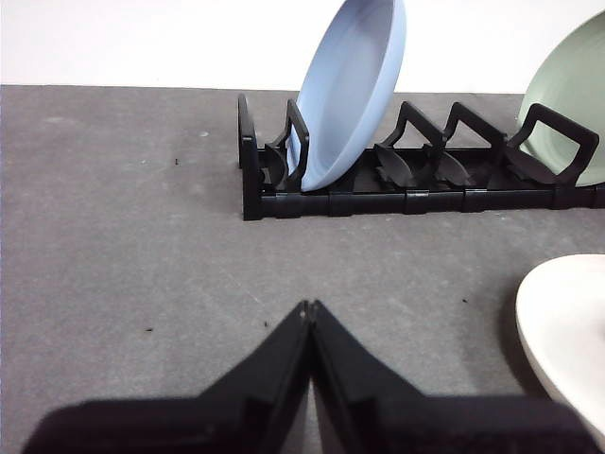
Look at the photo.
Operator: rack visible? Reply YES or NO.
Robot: YES
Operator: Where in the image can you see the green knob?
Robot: can't see any green knob
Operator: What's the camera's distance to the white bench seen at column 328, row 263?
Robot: not visible
